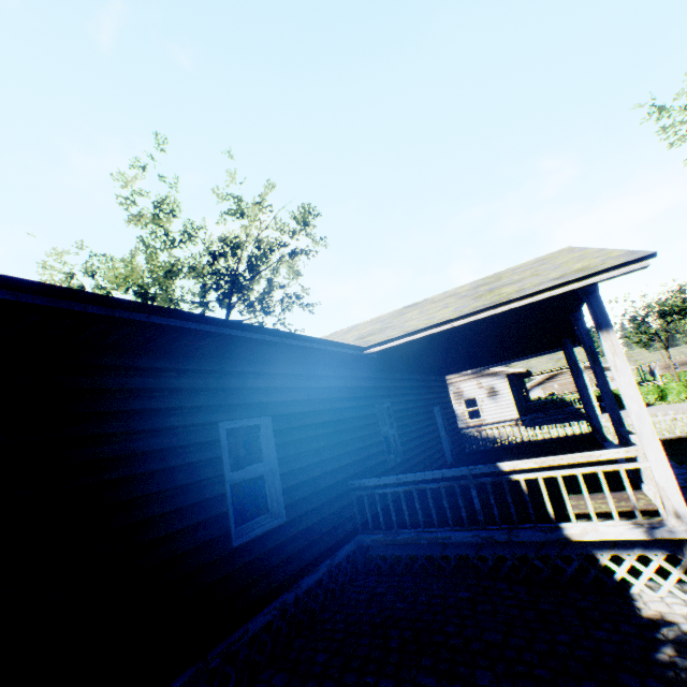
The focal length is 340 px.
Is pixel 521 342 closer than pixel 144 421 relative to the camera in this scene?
No

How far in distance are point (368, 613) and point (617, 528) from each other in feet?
12.2

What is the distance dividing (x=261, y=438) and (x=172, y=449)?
4.19m

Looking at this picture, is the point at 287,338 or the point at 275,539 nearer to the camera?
the point at 287,338

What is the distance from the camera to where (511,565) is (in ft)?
19.0

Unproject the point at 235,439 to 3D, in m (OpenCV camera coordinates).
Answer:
(-2.70, 2.40, 8.59)

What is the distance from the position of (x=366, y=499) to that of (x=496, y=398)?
60.4 ft

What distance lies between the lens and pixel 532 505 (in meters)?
6.61

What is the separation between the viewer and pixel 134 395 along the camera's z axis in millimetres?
3912

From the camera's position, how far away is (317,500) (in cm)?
602

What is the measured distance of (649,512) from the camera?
5199 mm

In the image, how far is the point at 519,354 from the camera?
44.5 feet

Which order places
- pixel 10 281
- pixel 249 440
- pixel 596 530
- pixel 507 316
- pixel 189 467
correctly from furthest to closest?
1. pixel 249 440
2. pixel 507 316
3. pixel 596 530
4. pixel 189 467
5. pixel 10 281

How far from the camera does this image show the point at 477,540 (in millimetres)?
5496

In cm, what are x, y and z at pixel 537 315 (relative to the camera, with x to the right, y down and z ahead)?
(381, -56, 676)

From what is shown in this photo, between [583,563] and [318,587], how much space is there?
13.1 ft

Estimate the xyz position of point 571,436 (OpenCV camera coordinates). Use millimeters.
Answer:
(8851, 3603, 13328)

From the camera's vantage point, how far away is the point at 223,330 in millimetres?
3691

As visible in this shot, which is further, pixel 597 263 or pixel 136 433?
pixel 597 263

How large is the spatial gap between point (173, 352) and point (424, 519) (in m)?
5.91

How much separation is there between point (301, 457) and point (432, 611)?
2.90 meters

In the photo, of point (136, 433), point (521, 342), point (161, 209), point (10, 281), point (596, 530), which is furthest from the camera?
point (161, 209)

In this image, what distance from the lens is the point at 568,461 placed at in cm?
513
